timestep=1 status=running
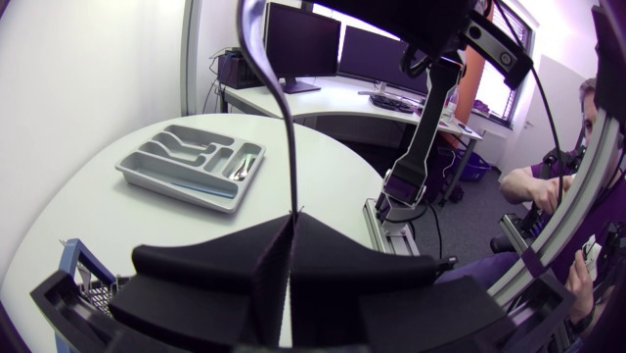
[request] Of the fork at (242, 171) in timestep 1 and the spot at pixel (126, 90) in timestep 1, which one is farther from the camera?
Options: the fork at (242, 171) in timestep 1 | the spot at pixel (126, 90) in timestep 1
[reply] the spot at pixel (126, 90) in timestep 1
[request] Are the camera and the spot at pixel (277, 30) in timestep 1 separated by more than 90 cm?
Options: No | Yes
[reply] Yes
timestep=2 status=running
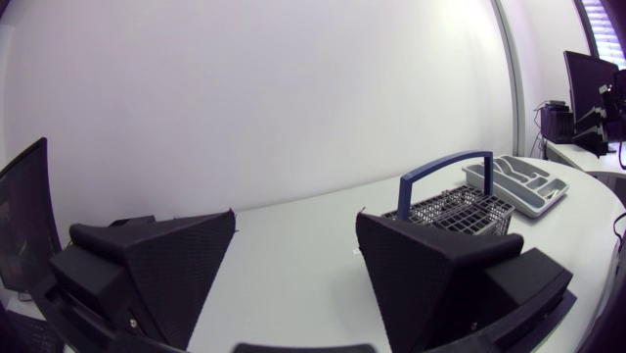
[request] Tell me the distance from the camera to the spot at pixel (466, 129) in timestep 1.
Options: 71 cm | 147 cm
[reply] 147 cm
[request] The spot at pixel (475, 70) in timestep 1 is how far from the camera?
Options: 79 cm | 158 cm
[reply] 158 cm
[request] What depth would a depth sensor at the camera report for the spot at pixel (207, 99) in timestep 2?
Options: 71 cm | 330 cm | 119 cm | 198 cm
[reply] 71 cm
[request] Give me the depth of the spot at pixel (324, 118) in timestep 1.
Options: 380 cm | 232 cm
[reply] 232 cm
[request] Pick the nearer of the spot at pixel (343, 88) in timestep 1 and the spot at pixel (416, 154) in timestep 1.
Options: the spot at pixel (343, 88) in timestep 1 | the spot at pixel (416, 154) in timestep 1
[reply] the spot at pixel (416, 154) in timestep 1
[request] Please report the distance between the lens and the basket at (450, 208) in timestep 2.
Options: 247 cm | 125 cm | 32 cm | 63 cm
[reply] 32 cm
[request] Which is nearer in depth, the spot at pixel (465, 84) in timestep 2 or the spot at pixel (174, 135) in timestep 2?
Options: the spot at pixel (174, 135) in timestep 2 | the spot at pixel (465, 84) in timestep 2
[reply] the spot at pixel (174, 135) in timestep 2
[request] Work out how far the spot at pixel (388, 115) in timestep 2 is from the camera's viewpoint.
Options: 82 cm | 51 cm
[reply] 82 cm
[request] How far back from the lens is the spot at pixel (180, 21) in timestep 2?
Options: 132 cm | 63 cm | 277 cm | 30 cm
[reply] 63 cm
